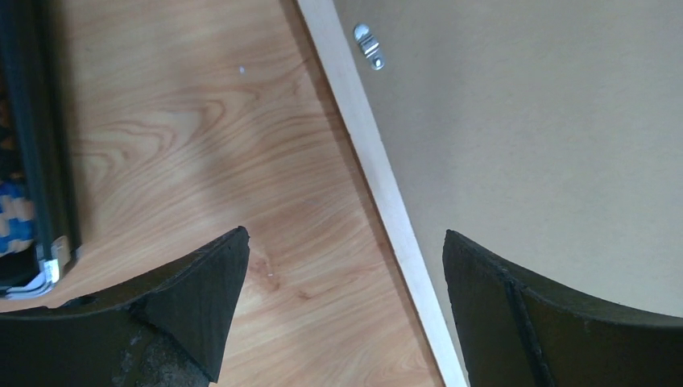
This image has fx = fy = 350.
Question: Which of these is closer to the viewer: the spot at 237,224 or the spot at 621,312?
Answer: The spot at 621,312.

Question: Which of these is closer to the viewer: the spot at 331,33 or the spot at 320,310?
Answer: The spot at 331,33.

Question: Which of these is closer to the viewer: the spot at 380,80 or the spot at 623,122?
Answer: The spot at 380,80.

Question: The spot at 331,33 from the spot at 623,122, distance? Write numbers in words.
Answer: Nineteen centimetres.

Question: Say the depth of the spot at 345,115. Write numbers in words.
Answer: Nineteen centimetres.

